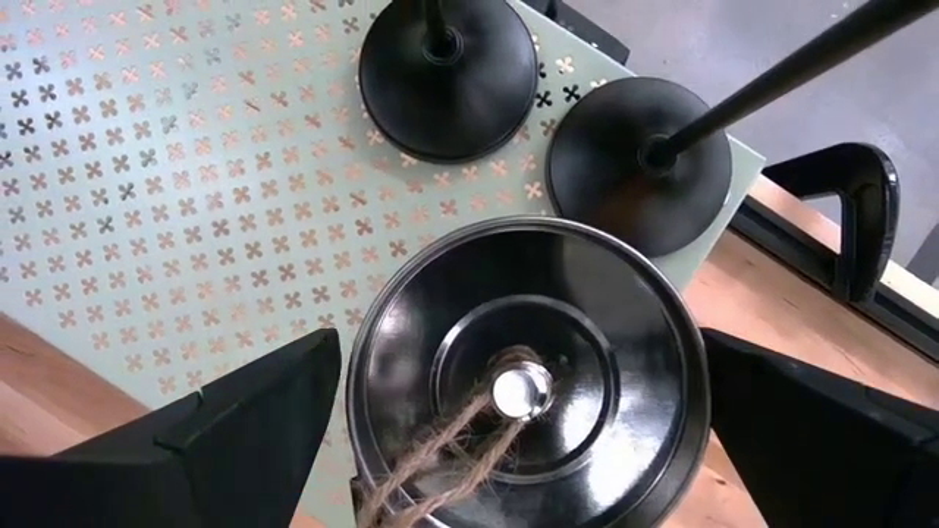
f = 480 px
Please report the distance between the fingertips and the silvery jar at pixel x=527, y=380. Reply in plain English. The silvery jar at pixel x=527, y=380 is located 0.9 inches from the end effector's fingertips.
